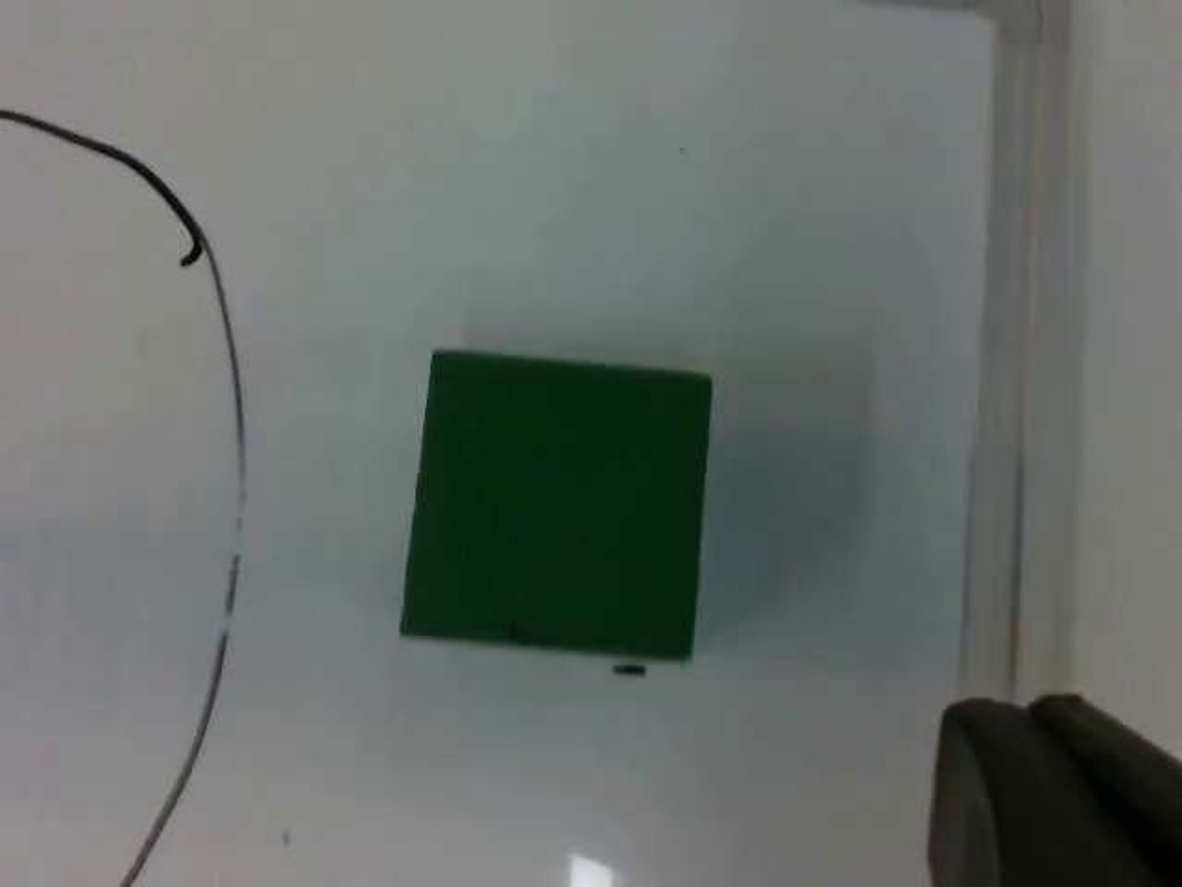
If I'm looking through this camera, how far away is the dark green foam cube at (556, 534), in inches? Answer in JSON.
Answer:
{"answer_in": 7.6}
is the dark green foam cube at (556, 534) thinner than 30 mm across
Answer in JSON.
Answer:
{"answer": false}
